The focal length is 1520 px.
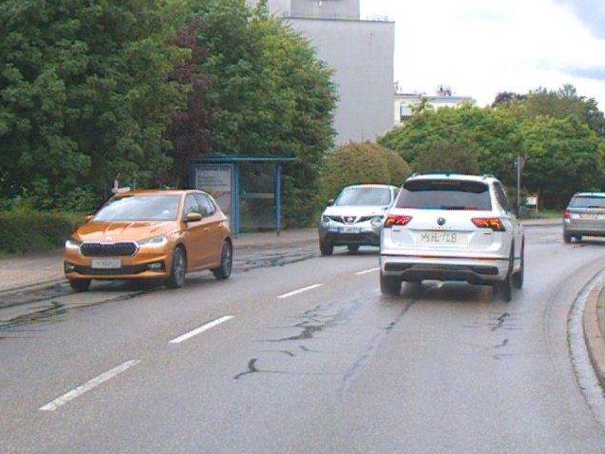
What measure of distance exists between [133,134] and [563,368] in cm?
2055

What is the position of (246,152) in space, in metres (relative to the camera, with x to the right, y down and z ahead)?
(-1.80, -2.30, 48.97)

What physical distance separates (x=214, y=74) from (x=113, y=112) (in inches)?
627

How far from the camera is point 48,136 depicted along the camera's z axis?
103ft

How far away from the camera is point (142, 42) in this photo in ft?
111

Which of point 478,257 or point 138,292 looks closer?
point 478,257

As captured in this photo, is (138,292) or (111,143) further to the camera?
(111,143)

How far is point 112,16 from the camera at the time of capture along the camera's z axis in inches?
1292

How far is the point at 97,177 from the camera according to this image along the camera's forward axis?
3365 cm

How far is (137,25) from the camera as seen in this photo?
35.1 metres

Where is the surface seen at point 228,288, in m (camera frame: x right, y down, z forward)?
(-1.09, 0.86, 22.46)

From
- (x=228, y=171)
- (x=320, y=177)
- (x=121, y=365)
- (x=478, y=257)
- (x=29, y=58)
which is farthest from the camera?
(x=320, y=177)

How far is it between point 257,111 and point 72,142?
16951 mm

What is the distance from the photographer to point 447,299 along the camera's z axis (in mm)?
21001

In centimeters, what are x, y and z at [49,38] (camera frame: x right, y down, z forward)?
(-543, -385, 3235)

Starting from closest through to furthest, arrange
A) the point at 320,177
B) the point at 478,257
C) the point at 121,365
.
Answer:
the point at 121,365
the point at 478,257
the point at 320,177

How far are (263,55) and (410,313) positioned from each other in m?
32.2

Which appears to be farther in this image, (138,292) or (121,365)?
(138,292)

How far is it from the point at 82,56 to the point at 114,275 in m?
10.4

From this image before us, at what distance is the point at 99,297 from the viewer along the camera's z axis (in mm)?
20726

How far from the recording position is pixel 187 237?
75.8 ft

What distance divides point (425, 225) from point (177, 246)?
437 cm

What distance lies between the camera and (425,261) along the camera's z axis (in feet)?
66.0
